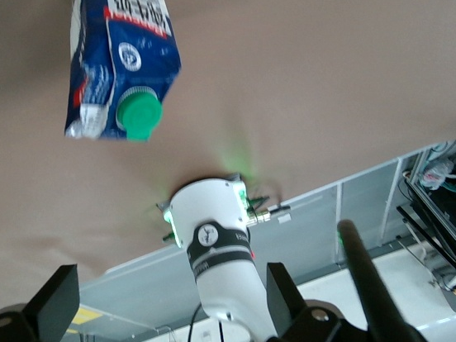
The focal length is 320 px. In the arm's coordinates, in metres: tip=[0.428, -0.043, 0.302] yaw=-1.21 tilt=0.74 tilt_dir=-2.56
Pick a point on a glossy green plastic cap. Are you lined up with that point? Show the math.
Glossy green plastic cap: at (139, 114)
Where the gripper would land if it went straight down: (148, 130)
Gap right in the picture ≈ -0.004 m
Gap up in the picture ≈ 0.014 m
Picture right, in the arm's axes = (cos(yaw), sin(yaw)) = (cos(-1.21), sin(-1.21)) = (0.353, -0.936)
Picture up, in the arm's axes = (-sin(yaw), cos(yaw)) = (0.936, 0.353)
Move = gap right * picture right + gap up * picture up = -0.004 * (0.353, -0.936) + 0.014 * (0.936, 0.353) = (0.012, 0.009) m
Target = tip + move = (0.428, -0.043) + (0.012, 0.009) = (0.440, -0.034) m
Length of the move = sqrt(0.012^2 + 0.009^2) = 0.015 m
Lined up (within 0.02 m)? 0.015 < 0.02, so yes
